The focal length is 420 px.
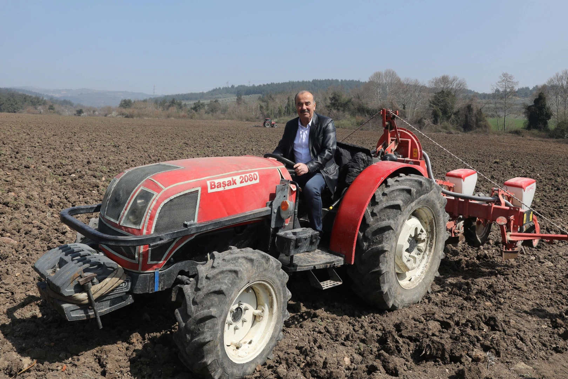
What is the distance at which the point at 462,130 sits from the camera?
35.0 m

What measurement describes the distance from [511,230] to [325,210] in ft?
8.07

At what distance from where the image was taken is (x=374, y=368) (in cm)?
315

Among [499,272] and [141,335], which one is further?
[499,272]

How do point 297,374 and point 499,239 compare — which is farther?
point 499,239

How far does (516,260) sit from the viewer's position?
5.62 meters

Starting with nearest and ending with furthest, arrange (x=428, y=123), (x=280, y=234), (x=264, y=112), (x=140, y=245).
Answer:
1. (x=140, y=245)
2. (x=280, y=234)
3. (x=428, y=123)
4. (x=264, y=112)

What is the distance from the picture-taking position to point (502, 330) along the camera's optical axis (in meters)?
3.74

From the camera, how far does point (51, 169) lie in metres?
9.38

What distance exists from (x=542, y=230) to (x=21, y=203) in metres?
8.60

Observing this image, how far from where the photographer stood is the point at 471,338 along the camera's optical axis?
3586 millimetres

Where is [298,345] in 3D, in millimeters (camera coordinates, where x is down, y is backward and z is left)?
(1265, -3418, -118)

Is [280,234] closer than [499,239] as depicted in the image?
Yes

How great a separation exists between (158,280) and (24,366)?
1149 mm

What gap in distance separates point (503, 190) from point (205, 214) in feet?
12.4

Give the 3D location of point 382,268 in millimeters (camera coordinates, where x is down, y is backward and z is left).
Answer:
(692, -3709, -865)

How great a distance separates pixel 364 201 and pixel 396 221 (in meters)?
0.36

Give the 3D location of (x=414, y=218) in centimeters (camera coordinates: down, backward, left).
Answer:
(29, -432, -134)

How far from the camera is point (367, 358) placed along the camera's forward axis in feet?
10.8

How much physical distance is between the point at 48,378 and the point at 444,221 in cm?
384

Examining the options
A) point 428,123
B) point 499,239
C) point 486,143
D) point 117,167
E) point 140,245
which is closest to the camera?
point 140,245

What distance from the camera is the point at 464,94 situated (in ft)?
142

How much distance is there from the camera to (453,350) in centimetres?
333
